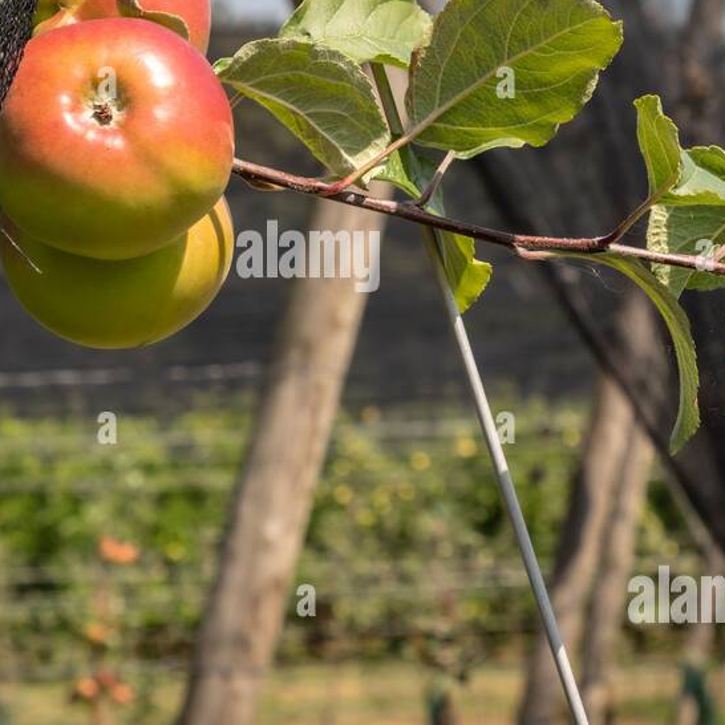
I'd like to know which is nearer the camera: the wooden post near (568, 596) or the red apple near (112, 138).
The red apple.
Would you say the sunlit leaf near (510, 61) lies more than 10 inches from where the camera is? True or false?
True.
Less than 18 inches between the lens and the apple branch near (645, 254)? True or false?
False.
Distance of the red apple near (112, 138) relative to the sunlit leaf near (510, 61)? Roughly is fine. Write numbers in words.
Six inches.
